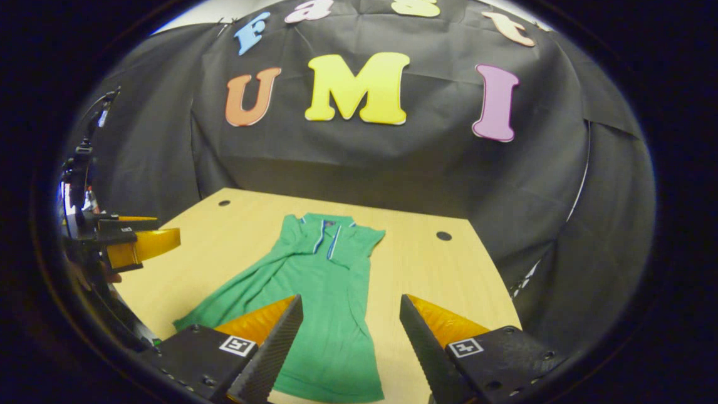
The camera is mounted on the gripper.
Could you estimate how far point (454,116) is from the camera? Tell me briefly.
The distance from the camera to point (454,116) is 20.6 inches.
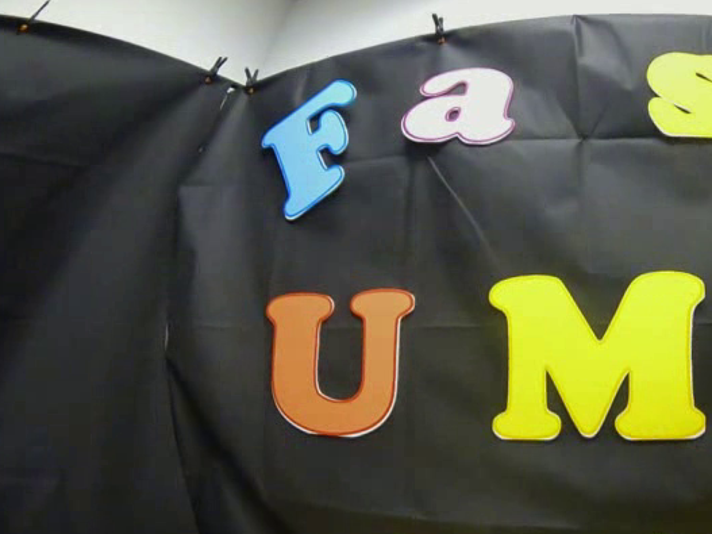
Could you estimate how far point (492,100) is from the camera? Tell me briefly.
The distance from the camera to point (492,100) is 28.4 inches.
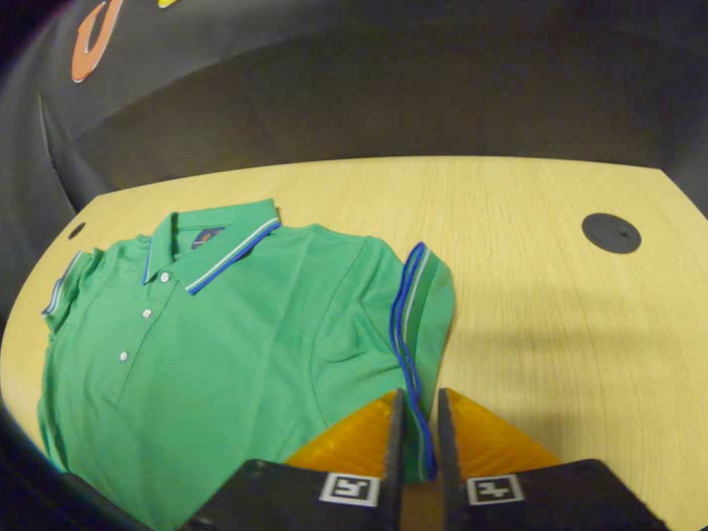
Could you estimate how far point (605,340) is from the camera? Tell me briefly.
The distance from the camera to point (605,340) is 5.2 inches.
